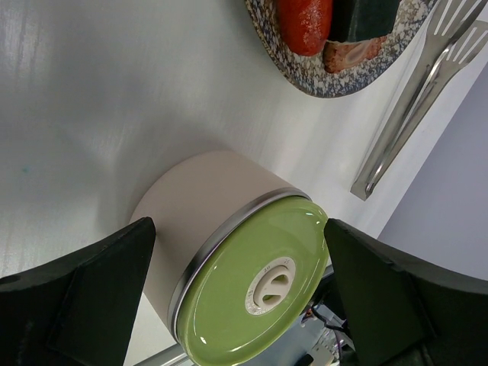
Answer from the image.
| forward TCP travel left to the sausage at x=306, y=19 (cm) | 7.7 |
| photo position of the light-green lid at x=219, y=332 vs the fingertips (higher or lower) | lower |
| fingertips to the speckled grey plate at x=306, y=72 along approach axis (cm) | 10.3 |
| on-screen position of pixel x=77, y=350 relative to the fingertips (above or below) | below |
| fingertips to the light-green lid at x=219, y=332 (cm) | 6.9 |
